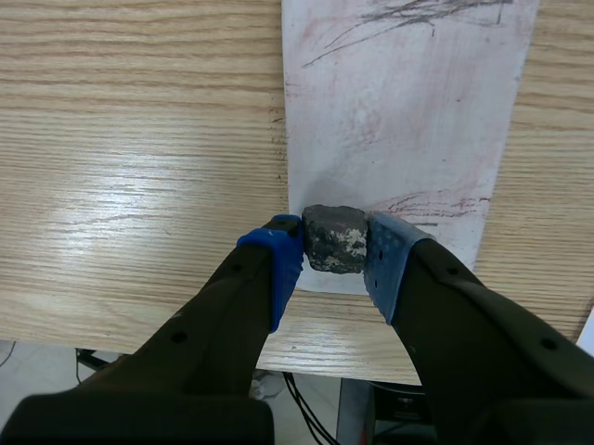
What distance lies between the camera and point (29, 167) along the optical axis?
0.138m

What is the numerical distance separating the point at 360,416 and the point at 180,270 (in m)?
0.417

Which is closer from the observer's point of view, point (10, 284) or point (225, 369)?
point (225, 369)

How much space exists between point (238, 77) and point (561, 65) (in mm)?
92

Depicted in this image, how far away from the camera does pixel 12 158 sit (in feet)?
0.448

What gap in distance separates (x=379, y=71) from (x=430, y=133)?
0.074ft

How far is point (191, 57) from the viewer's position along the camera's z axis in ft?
0.363

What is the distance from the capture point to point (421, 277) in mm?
103

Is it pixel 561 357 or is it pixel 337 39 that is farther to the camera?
pixel 337 39

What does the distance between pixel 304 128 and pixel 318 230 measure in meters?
0.037

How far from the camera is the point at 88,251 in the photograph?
15.4 centimetres

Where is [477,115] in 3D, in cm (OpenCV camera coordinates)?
(4.8, -3.1, 9.9)

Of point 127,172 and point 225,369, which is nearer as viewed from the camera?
point 225,369

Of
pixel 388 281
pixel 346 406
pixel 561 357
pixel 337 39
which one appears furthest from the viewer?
pixel 346 406

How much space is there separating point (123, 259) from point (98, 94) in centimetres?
6.7

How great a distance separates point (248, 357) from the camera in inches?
3.98

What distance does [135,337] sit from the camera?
0.175 m

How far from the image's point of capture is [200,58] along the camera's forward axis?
11.1 cm

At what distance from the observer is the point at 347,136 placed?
10.7cm

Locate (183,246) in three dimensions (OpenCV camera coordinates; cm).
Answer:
(-4.7, 0.7, 14.5)

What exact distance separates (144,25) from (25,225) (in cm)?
10.0

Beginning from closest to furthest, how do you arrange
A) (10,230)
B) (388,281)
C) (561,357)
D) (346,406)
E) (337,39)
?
(561,357) < (337,39) < (388,281) < (10,230) < (346,406)

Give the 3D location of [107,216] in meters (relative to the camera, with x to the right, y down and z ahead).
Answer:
(-0.076, -0.005, 0.144)
